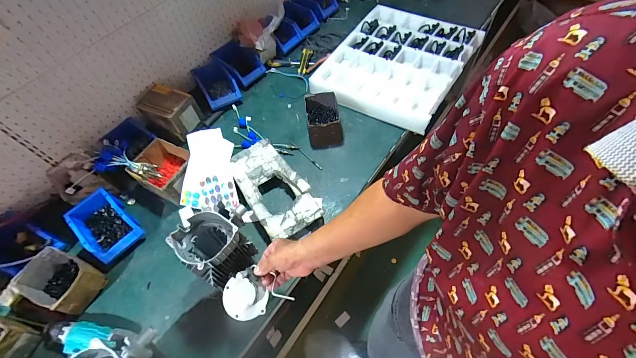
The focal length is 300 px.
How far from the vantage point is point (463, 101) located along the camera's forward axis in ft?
0.89

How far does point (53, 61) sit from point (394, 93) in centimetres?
97.1

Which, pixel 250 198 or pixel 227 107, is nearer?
pixel 250 198

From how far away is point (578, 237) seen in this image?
17.6cm

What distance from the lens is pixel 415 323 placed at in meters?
0.53

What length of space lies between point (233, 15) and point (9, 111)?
28.66 inches

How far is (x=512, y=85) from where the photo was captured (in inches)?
8.03

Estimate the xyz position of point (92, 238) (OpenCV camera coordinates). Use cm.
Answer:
(-60.5, 15.9, 81.4)

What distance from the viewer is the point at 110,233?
842 millimetres

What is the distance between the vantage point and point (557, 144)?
0.604 ft

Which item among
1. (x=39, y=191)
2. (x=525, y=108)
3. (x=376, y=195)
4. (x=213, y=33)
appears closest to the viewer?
(x=525, y=108)

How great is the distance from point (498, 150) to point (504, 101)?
3.5 cm

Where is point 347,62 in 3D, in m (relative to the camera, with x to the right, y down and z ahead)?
(0.110, -0.440, 1.125)

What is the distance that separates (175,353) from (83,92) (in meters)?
0.73

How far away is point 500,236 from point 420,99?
2.895 ft

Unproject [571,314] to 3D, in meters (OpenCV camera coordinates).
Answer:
(0.151, 0.080, 0.181)

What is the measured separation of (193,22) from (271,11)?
0.37 m

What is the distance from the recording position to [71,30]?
74.5cm

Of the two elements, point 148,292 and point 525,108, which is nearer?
point 525,108

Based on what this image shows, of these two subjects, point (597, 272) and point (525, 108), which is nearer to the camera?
point (597, 272)

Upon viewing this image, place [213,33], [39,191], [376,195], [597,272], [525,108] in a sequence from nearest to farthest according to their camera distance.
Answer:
[597,272] < [525,108] < [376,195] < [39,191] < [213,33]

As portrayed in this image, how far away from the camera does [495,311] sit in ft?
0.77

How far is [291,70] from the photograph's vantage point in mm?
1191
